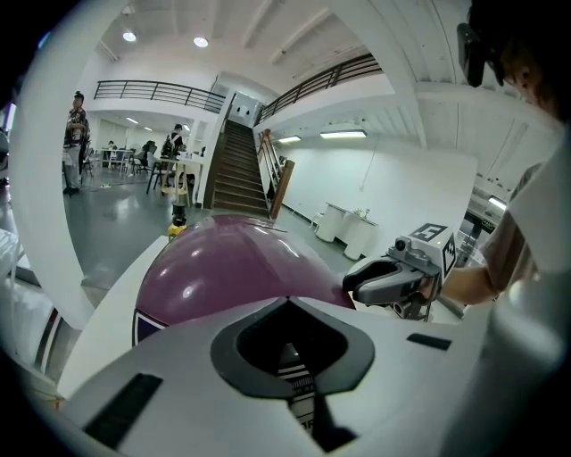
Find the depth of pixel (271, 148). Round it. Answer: approx. 11 feet
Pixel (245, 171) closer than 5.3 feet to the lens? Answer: no
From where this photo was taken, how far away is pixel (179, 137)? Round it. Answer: approx. 8 feet
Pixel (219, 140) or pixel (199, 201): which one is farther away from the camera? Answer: pixel (199, 201)
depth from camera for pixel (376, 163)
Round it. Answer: approx. 8 feet
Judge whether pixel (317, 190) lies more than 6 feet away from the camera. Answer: yes
